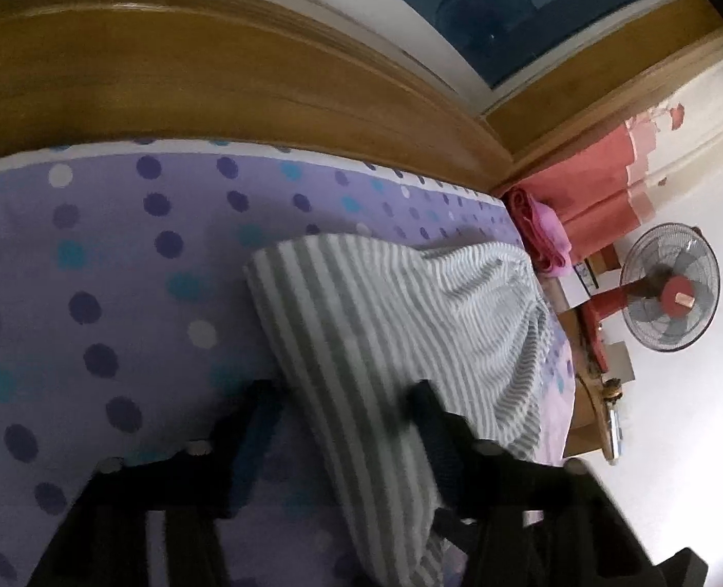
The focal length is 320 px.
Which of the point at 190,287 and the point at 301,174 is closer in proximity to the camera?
the point at 190,287

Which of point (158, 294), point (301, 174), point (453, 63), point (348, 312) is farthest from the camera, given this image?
point (453, 63)

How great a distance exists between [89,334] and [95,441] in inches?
1.43

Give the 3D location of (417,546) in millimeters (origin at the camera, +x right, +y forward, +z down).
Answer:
(26, 103, 109)

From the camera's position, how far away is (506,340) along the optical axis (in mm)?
282

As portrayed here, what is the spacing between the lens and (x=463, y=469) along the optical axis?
73mm

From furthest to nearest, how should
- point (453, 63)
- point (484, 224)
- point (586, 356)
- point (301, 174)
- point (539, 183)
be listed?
point (586, 356)
point (539, 183)
point (484, 224)
point (453, 63)
point (301, 174)

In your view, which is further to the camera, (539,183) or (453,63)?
(539,183)

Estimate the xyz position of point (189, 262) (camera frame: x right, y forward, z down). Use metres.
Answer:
(-0.070, 0.115, -0.013)

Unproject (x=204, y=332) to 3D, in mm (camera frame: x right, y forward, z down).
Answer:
(-59, 109, 14)

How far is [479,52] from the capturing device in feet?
1.021

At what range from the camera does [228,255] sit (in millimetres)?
130

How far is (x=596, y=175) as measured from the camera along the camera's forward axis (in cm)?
52.6

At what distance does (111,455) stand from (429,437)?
0.109 metres

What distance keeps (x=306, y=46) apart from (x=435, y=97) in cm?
14.2

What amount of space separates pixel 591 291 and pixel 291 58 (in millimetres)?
1142

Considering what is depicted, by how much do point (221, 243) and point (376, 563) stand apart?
158 millimetres

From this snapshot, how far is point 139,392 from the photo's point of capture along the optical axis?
0.273 feet

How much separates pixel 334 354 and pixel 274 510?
0.067 m

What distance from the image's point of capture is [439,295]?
0.198m

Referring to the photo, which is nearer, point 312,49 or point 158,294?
point 158,294

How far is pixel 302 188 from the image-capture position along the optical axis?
7.05 inches

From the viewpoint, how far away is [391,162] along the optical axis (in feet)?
0.932
